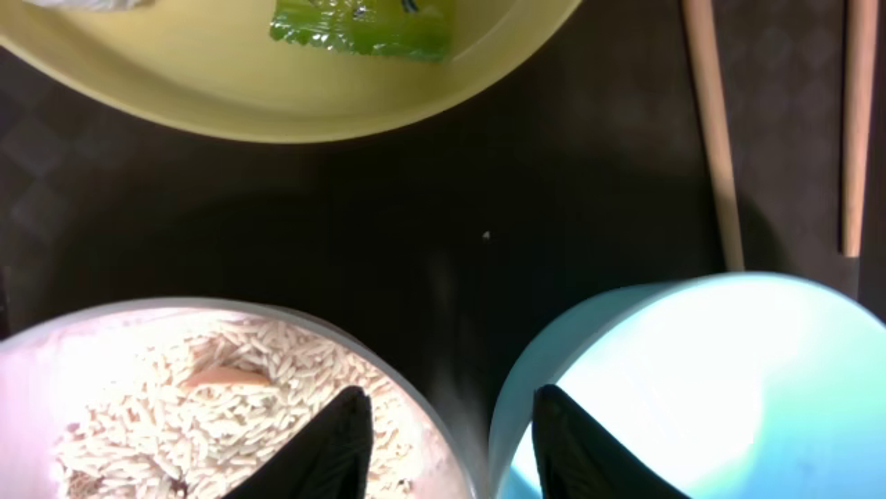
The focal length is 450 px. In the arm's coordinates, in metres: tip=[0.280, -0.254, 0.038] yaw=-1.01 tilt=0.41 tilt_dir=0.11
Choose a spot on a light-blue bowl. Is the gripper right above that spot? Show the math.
Light-blue bowl: pixel (721, 366)
Where the gripper would land: (417, 350)
Offset right in the image ≈ 0.093 m
Offset up in the image ≈ -0.005 m
Image right, in the arm's axes = (cos(yaw), sin(yaw)) = (cos(-1.01), sin(-1.01)) = (0.532, -0.847)
Image up, in the arm's axes = (-sin(yaw), cos(yaw)) = (0.847, 0.532)
Move = offset right × image right + offset up × image up = 0.093 × (0.532, -0.847) + (-0.005) × (0.847, 0.532) = (0.045, -0.081) m
Goal = tip + move = (0.280, -0.254) + (0.045, -0.081) = (0.325, -0.335) m
Length of the move = √(0.045² + (-0.081)²) = 0.093 m
Lined up (within 0.02 m)? 0.093 ≥ 0.02, so no
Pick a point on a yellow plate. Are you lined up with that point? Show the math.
Yellow plate: pixel (176, 60)
Where the gripper would land: (417, 350)
Offset right in the image ≈ -0.063 m
Offset up in the image ≈ 0.081 m
Image right, in the arm's axes = (cos(yaw), sin(yaw)) = (cos(-1.01), sin(-1.01)) = (0.532, -0.847)
Image up, in the arm's axes = (-sin(yaw), cos(yaw)) = (0.847, 0.532)
Move = offset right × image right + offset up × image up = -0.063 × (0.532, -0.847) + 0.081 × (0.847, 0.532) = (0.035, 0.096) m
Goal = tip + move = (0.280, -0.254) + (0.035, 0.096) = (0.315, -0.158) m
Length of the move = √(0.035² + 0.096²) = 0.102 m
Lined up (within 0.02 m)? 0.102 ≥ 0.02, so no
